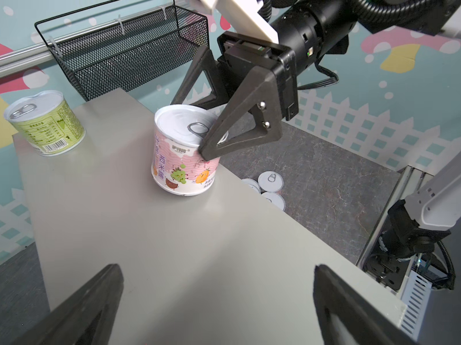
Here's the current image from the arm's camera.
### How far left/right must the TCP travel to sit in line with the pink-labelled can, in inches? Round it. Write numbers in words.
Left: one inch

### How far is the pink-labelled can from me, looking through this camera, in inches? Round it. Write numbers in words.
Seven inches

